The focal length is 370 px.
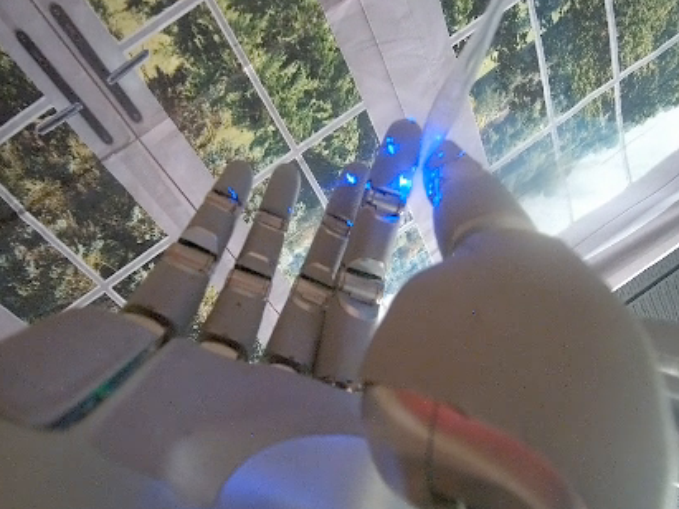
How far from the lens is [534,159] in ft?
2.103

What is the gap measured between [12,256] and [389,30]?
1.838 feet

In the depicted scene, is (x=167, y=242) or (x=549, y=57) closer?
(x=167, y=242)

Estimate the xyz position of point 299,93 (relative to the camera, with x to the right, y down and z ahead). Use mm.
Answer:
(-53, -197, 504)

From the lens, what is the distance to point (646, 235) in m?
0.780

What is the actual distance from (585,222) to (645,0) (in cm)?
33.1

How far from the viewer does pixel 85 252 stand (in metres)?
0.501

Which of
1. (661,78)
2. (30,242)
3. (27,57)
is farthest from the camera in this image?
(661,78)

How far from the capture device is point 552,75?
594 mm

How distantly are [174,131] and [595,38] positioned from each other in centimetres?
64.0

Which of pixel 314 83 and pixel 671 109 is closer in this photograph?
pixel 314 83

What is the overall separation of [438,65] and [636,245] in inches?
23.27

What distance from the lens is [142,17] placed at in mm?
428

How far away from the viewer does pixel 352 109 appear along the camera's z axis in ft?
1.737

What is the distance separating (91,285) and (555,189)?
77.2 cm

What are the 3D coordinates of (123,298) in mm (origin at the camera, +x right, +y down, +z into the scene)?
(-318, 60, 541)

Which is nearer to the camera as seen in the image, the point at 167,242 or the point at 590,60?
the point at 167,242

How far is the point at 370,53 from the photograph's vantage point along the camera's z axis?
510mm

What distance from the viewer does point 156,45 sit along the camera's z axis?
1.445 feet

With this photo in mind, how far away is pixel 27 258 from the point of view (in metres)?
0.482

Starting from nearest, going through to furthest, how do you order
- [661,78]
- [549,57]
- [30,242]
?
1. [30,242]
2. [549,57]
3. [661,78]

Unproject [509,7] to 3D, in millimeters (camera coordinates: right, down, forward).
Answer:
(240, -320, 539)

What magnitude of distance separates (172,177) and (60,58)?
156 mm
